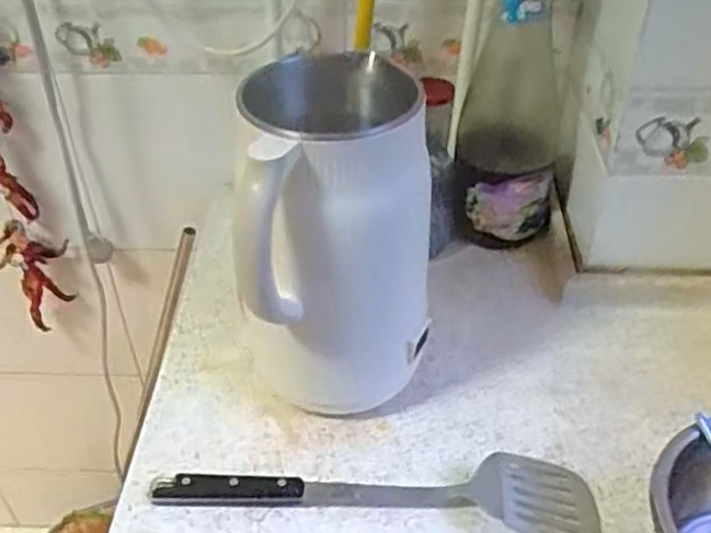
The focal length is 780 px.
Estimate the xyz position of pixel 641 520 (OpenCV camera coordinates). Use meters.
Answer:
(0.220, 0.196, 0.589)

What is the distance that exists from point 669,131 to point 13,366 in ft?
3.148

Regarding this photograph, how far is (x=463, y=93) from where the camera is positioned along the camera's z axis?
828mm

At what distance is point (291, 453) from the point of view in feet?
2.128

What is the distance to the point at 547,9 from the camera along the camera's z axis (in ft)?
2.375

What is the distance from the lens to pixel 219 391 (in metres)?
0.693

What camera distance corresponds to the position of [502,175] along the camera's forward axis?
81.2 cm

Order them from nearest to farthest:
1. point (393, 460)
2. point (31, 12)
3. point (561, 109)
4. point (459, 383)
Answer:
point (393, 460), point (459, 383), point (31, 12), point (561, 109)

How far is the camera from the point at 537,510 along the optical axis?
0.587 m

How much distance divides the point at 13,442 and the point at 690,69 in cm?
115.8

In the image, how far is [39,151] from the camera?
0.914 metres

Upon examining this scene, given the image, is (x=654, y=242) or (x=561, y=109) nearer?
(x=654, y=242)

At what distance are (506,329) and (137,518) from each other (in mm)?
387

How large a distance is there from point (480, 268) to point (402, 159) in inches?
12.70

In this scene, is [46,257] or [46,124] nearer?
[46,124]

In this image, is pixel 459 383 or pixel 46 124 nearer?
pixel 459 383

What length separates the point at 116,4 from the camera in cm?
82.7

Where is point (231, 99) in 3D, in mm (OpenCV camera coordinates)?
(-137, -183, 874)

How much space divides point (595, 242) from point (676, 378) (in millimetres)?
147

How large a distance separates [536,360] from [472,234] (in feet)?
0.589

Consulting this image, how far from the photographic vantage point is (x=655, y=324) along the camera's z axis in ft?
2.458

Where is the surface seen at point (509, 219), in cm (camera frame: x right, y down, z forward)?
(16.2, -4.8, 82.6)

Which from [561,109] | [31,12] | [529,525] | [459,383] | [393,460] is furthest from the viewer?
[561,109]
